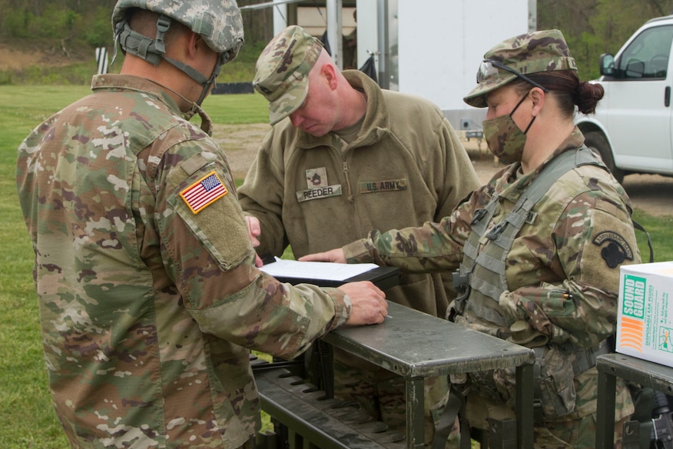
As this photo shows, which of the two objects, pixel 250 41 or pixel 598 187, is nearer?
pixel 598 187

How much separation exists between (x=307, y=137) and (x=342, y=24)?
1157 cm

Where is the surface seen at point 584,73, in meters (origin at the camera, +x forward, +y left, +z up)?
(35.98, -10.29, 6.27)

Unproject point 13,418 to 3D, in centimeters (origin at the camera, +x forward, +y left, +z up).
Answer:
(497, 184, -110)

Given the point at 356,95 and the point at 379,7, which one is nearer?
the point at 356,95

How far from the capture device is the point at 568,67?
2.81 m

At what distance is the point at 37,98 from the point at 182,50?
1107 inches

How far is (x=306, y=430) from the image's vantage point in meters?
3.03

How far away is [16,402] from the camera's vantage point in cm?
517

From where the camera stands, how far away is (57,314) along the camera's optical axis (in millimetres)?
2355

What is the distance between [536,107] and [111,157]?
4.54 feet

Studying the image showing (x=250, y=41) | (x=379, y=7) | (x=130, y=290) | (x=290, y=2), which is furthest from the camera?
(x=250, y=41)

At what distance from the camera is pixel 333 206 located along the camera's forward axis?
3581 millimetres

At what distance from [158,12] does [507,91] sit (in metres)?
1.16

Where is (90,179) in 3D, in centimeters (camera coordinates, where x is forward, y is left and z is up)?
(222, 63, 11)

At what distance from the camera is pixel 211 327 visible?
2.26 meters

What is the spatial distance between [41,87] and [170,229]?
3630 centimetres

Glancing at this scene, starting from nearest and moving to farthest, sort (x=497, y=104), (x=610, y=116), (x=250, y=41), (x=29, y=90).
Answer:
(x=497, y=104), (x=610, y=116), (x=29, y=90), (x=250, y=41)

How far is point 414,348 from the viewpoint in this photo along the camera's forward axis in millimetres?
2446

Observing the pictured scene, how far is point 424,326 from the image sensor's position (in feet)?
8.90

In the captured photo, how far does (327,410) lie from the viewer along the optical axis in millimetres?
3160

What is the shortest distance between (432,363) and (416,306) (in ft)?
4.50

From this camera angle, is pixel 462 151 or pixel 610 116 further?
pixel 610 116
